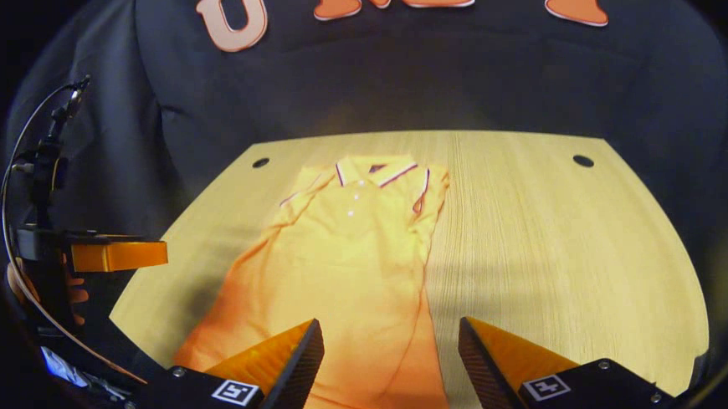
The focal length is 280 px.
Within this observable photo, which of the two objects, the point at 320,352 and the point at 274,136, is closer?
the point at 320,352

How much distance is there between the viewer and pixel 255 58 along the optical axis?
0.597m

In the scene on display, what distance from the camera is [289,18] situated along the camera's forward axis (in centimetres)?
48.3

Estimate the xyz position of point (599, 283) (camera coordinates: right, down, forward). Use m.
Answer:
(0.306, 0.116, 0.234)

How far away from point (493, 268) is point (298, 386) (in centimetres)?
29.8

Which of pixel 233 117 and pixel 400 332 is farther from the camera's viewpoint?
pixel 233 117

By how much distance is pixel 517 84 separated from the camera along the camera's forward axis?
0.491 meters

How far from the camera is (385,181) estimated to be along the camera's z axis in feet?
1.656

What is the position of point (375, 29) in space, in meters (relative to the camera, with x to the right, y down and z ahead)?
(0.016, -0.444, 0.479)

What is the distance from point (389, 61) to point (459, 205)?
1.352 ft

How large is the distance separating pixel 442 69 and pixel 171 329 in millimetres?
789

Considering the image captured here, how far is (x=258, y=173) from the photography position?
0.665 meters

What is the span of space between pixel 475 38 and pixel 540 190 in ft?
1.273

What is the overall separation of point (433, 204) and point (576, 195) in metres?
0.277

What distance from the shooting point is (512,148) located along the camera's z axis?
1.764ft

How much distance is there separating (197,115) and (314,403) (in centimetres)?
87.2

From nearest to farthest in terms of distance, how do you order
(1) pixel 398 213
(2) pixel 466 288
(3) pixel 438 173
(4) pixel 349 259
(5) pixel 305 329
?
(5) pixel 305 329, (2) pixel 466 288, (4) pixel 349 259, (1) pixel 398 213, (3) pixel 438 173

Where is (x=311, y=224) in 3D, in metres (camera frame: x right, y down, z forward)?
(-0.088, 0.038, 0.444)

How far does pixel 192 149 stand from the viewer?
0.734m

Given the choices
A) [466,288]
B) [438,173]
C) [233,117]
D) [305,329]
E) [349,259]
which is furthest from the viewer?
[233,117]

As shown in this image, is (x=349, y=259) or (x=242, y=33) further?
(x=242, y=33)

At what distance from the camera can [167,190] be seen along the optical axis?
75.9cm

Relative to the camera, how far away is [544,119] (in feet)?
1.759
